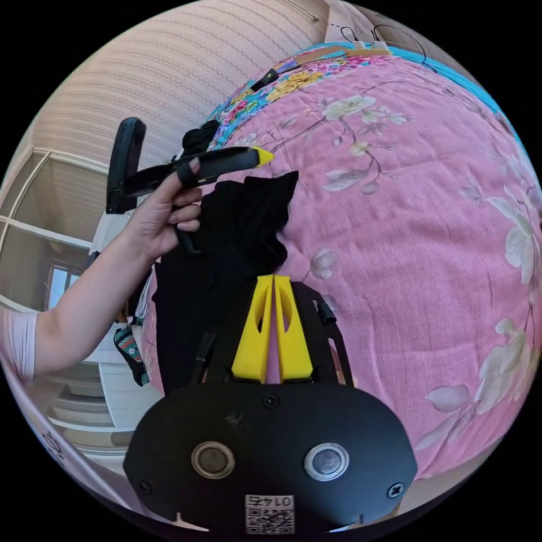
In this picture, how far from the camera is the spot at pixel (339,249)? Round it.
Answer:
16 cm
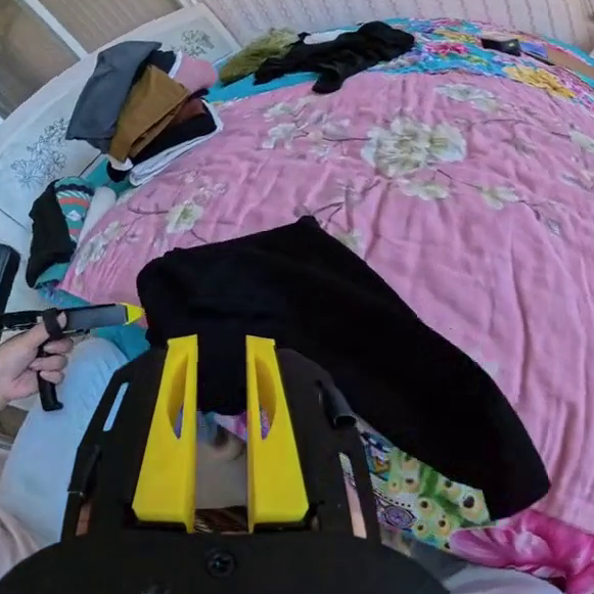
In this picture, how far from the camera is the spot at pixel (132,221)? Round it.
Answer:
62 cm
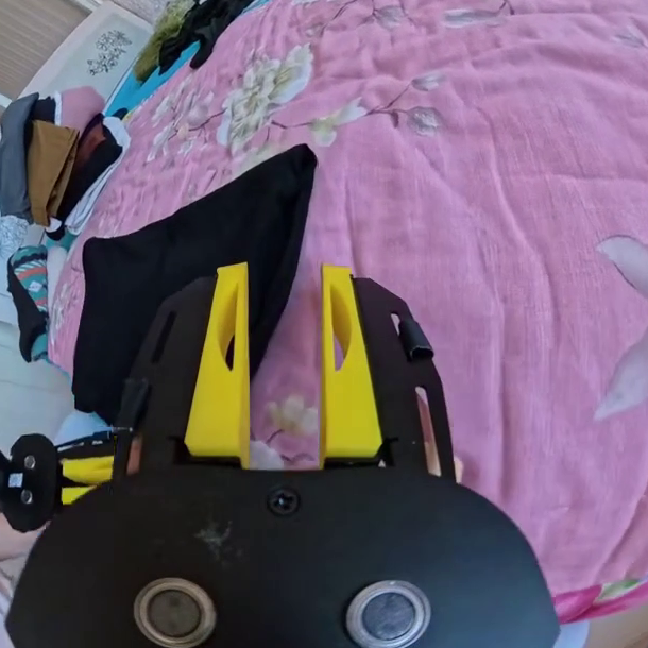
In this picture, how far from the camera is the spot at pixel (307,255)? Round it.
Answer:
22 cm
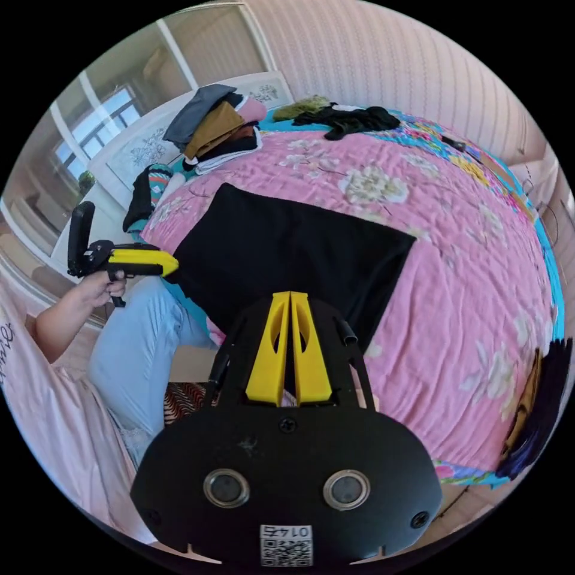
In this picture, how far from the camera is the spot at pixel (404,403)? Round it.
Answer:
17 cm
